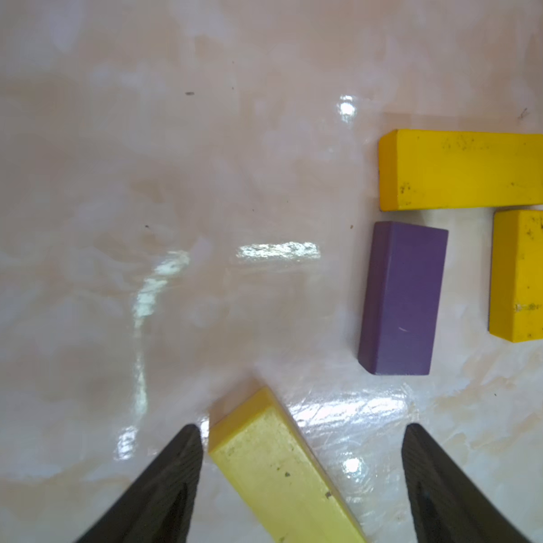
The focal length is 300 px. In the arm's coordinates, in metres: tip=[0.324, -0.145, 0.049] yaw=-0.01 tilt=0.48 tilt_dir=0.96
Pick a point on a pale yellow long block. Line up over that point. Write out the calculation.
Pale yellow long block: pixel (285, 469)
Going straight down, the gripper lands at: (282, 385)
Gap right in the image ≈ -0.002 m
Gap up in the image ≈ -0.025 m
Image right, in the arm's axes = (cos(yaw), sin(yaw)) = (cos(-0.01), sin(-0.01)) = (1.000, -0.010)
Image up, in the arm's axes = (-sin(yaw), cos(yaw)) = (0.010, 1.000)
Move = gap right · image right + gap up · image up = -0.002 · (1.000, -0.010) + (-0.025) · (0.010, 1.000) = (-0.002, -0.025) m
New position = tip + move = (0.324, -0.145) + (-0.002, -0.025) = (0.322, -0.170) m
Length of the move = √((-0.002)² + (-0.025)²) = 0.025 m
Lined up to begin with (within 0.02 m)? 0.025 ≥ 0.02, so no
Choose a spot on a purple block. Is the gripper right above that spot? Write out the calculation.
Purple block: pixel (402, 299)
Going straight down, the gripper lands at: (282, 385)
Gap right in the image ≈ 0.049 m
Gap up in the image ≈ 0.035 m
Image right, in the arm's axes = (cos(yaw), sin(yaw)) = (cos(-0.01), sin(-0.01)) = (1.000, -0.010)
Image up, in the arm's axes = (-sin(yaw), cos(yaw)) = (0.010, 1.000)
Move = gap right · image right + gap up · image up = 0.049 · (1.000, -0.010) + 0.035 · (0.010, 1.000) = (0.049, 0.035) m
New position = tip + move = (0.324, -0.145) + (0.049, 0.035) = (0.373, -0.110) m
Length of the move = √(0.049² + 0.035²) = 0.060 m
Lined up (within 0.02 m)? 0.060 ≥ 0.02, so no
